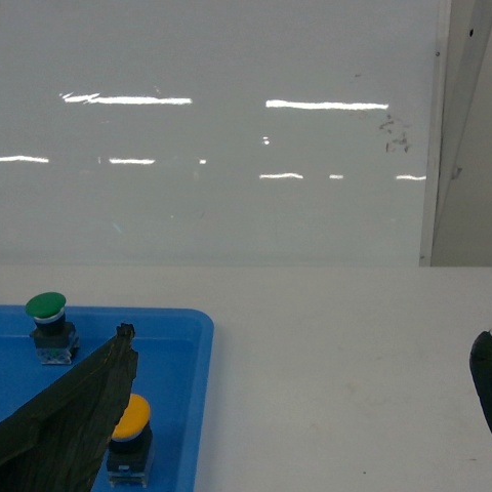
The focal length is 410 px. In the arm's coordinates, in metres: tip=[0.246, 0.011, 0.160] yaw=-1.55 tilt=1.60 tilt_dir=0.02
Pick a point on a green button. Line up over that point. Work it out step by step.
Green button: pixel (47, 309)
Going straight down, the gripper lands: below the picture
Gap right in the picture: about -0.229 m
Gap up in the picture: about 0.256 m
Picture right, in the arm's axes = (cos(yaw), sin(yaw)) = (cos(-1.55), sin(-1.55)) = (0.021, -1.000)
Picture up, in the arm's axes = (-sin(yaw), cos(yaw)) = (1.000, 0.021)
Move = gap right * picture right + gap up * picture up = -0.229 * (0.021, -1.000) + 0.256 * (1.000, 0.021) = (0.251, 0.234) m
New position = tip + move = (0.246, 0.011) + (0.251, 0.234) = (0.497, 0.245) m
Distance to move = sqrt(0.251^2 + 0.234^2) = 0.343 m
Lined up already (within 0.02 m)? 0.343 >= 0.02, so no
